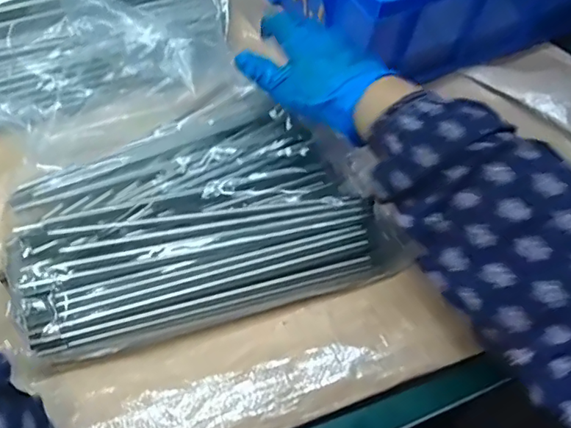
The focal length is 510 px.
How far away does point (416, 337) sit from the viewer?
16.01 inches

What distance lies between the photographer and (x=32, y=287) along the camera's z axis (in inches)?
13.78

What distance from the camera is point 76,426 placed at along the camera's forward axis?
1.112ft

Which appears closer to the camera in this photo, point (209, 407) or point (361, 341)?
point (209, 407)

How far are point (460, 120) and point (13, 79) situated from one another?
1.300 ft

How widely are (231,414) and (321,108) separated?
236 millimetres

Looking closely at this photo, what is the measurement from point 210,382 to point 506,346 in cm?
19.5

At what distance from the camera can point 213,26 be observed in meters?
0.545

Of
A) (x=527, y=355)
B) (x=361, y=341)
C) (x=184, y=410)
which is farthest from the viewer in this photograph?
(x=361, y=341)

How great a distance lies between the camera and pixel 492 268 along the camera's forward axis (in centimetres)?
34.2

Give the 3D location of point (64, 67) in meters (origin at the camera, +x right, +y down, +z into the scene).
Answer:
(-0.220, -0.146, 0.487)

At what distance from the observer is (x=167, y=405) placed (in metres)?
0.356

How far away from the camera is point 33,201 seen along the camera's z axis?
410 millimetres

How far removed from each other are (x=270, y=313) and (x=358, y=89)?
0.186m

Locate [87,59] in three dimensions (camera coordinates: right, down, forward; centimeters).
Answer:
(-19.5, -15.2, 48.5)

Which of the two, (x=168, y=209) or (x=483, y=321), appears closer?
(x=483, y=321)

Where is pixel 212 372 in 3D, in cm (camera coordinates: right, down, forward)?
(-5.6, 12.0, 37.7)

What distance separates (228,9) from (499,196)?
36.0 centimetres

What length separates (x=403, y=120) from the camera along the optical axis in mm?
376

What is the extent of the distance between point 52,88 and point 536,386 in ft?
1.502

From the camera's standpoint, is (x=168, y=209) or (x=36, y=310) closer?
(x=36, y=310)

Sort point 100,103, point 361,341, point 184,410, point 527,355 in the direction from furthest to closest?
point 100,103
point 361,341
point 184,410
point 527,355

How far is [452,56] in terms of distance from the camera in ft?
1.930
